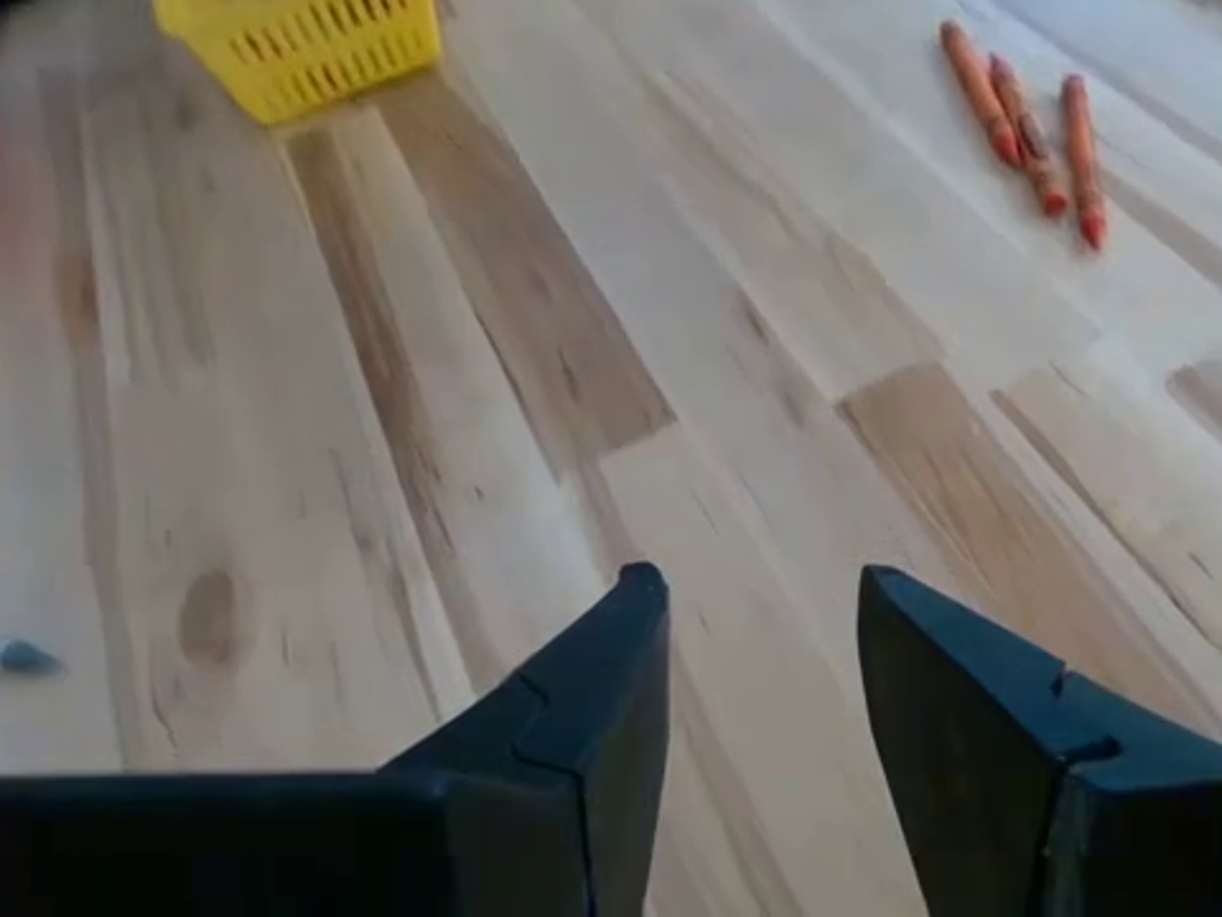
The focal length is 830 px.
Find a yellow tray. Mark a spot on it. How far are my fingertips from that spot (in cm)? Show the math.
Where the fingertips would meet: at (779, 599), depth ≈ 10.9 cm
Yellow tray: at (294, 52), depth ≈ 34.9 cm
Ahead = object depth - fingertip depth = 34.9 - 10.9 = 24.0 cm
Right of the fingertips ≈ -18.3 cm
Down from the fingertips ≈ -19.2 cm
Straight-line distance = √(ahead² + right² + down²) = √(24.0² + (-18.3)² + (-19.2)²) = 35.8 cm
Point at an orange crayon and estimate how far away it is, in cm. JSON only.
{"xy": [963, 52], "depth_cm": 34.2}
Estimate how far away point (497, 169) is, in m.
0.343
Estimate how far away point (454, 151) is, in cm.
35.2
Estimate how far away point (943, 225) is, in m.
0.299
